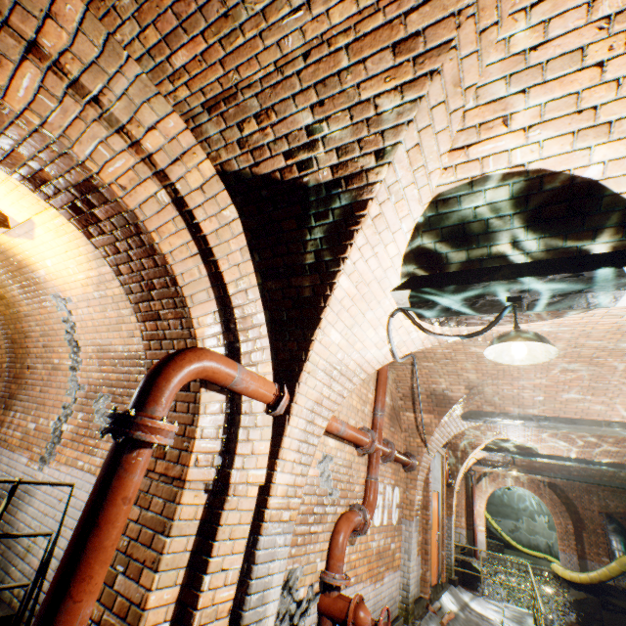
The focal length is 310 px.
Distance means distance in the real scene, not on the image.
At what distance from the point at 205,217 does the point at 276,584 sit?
2983mm

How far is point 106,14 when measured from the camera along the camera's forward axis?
5.85 ft

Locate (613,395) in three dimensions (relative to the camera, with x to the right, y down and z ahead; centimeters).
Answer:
(477, 131, 496)

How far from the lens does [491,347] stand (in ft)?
7.98

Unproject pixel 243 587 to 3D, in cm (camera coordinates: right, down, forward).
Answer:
(-52, 206, 235)

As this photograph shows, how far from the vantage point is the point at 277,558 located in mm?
2596

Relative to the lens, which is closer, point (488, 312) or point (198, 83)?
point (198, 83)

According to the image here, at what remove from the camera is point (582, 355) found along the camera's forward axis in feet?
14.1

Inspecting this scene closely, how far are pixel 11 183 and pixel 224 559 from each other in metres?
3.76

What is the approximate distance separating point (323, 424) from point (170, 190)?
2481mm

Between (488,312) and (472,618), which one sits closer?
(488,312)

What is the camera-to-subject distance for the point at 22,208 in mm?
3262

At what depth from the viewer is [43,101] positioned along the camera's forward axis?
1.61 m

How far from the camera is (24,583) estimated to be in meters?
3.38

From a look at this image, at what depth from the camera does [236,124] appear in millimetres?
2176

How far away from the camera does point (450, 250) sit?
8.38 feet

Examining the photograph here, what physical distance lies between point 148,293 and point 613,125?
3.14 m

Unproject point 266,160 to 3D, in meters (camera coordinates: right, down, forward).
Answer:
(-0.34, -1.11, 2.29)

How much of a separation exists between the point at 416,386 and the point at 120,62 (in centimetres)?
613

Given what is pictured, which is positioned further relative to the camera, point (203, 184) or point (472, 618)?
point (472, 618)

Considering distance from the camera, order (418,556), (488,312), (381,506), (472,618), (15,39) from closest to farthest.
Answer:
(15,39)
(488,312)
(381,506)
(418,556)
(472,618)

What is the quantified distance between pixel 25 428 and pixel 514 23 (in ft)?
24.1

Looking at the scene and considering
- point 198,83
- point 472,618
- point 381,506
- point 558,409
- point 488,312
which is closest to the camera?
point 198,83
